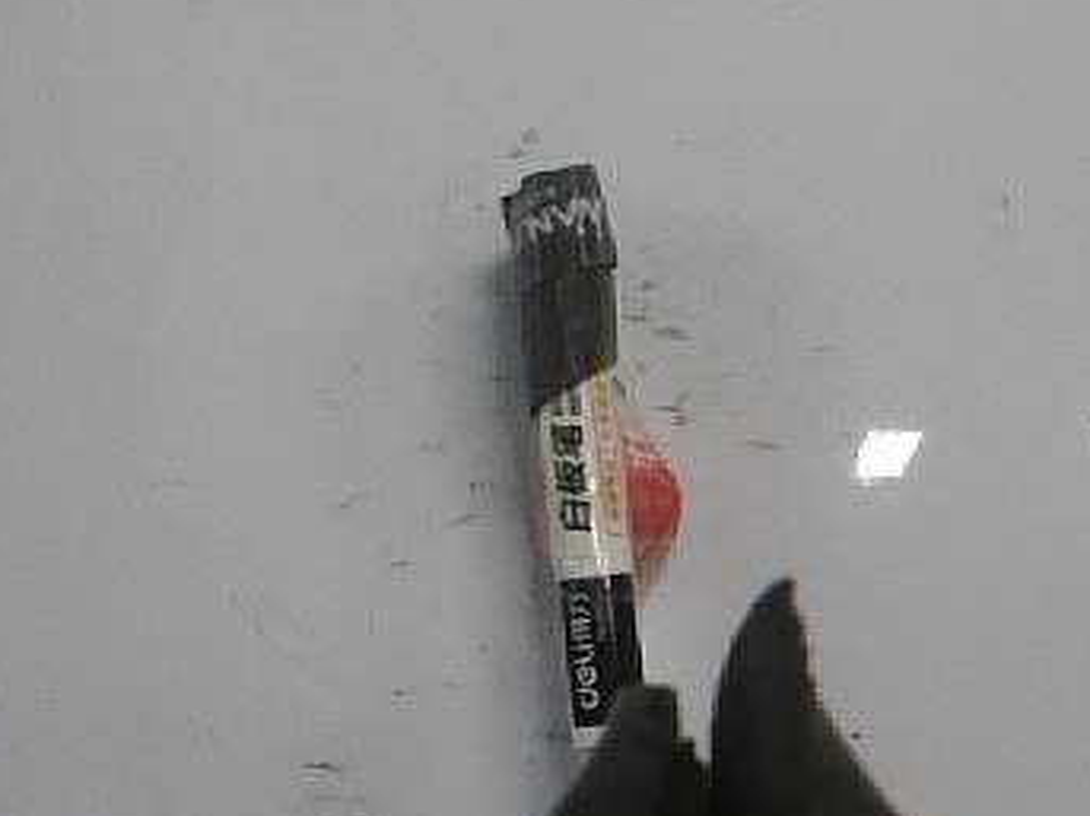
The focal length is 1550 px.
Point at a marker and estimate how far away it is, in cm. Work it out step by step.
Pixel: (554, 220)
Endpoints: (543, 462), (624, 451)
Size in the image = √((624 - 543)² + (462 - 451)²) = 82 px
True size ≈ 1.6 cm
Depth = focal length × true size / size in the image = 1550 × 1.6 / 82 = 30.2 cm
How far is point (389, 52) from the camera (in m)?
0.332
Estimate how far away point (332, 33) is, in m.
0.332
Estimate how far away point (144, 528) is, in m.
0.325
